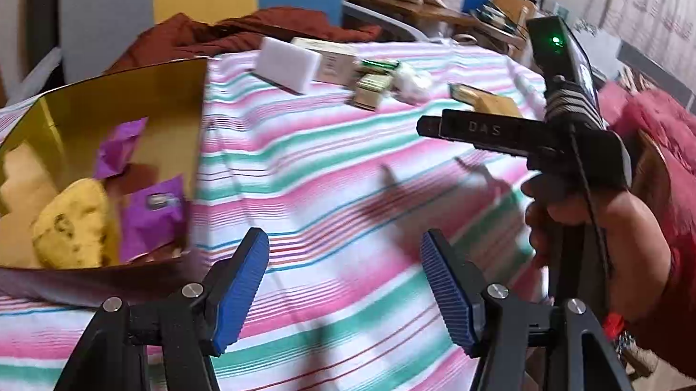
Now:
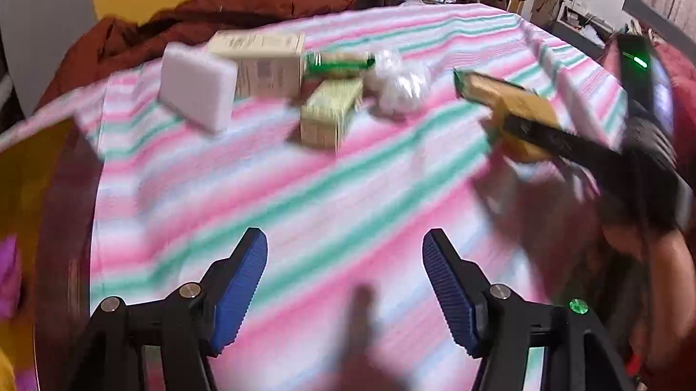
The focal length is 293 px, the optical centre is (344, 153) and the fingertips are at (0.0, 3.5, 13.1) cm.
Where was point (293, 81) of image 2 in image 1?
[348, 72]
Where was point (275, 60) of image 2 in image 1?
[340, 56]
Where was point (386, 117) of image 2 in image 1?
[404, 101]
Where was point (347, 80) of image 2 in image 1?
[382, 74]
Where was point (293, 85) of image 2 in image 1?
[347, 75]
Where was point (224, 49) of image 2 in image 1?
[306, 46]
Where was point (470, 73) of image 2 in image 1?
[460, 84]
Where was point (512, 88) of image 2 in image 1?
[490, 94]
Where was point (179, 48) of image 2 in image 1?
[274, 39]
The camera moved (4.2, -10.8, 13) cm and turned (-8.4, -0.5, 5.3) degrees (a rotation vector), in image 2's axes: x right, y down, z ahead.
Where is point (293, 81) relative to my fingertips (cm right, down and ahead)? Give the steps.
Same point in image 1: (348, 72)
Lens distortion: small
With the camera's turn undone = (348, 72) rotated by (8.4, 0.5, -5.3) degrees = (341, 23)
Disparity in y = 23 − 81 = -58 px
Pixels from centre = 23 − 153 = -130 px
Depth = (focal length × move down − pixels from centre × move ahead) / disparity = (293 × (-10.8) − (-130) × 13) / (-58) = (-3164.4 − (-1690)) / (-58) = -1474.4 / (-58) = 25.4 cm
Right of the camera ≈ -4.5 cm
Down from the camera ≈ -6.5 cm
Offset = (right, down, depth) − fingertips = (-4.5, -6.5, 25.4) − (0.0, 3.5, 13.1) = (-4.5, -10.0, 12.3) cm
Would the fingertips close on that exact spot? no
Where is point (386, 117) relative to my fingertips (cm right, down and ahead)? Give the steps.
Same point in image 1: (404, 101)
Lens distortion: small
With the camera's turn undone = (404, 101) rotated by (8.4, 0.5, -5.3) degrees = (402, 49)
Disparity in y = 49 − 117 = -68 px
Pixels from centre = 49 − 153 = -104 px
Depth = (focal length × move down − pixels from centre × move ahead) / disparity = (293 × (-10.8) − (-104) × 13) / (-68) = (-3164.4 − (-1352)) / (-68) = -1812.4 / (-68) = 26.7 cm
Right of the camera = (x − centre x) × depth / focal length = (386 − 344) × 26.7 / 293 = 3.8 cm
Down from the camera = (y − centre y) × depth / focal length = (117 − 153) × 26.7 / 293 = -3.3 cm
Offset = (right, down, depth) − fingertips = (3.8, -3.3, 26.7) − (0.0, 3.5, 13.1) = (3.8, -6.8, 13.6) cm
Would the fingertips close on that exact spot? no
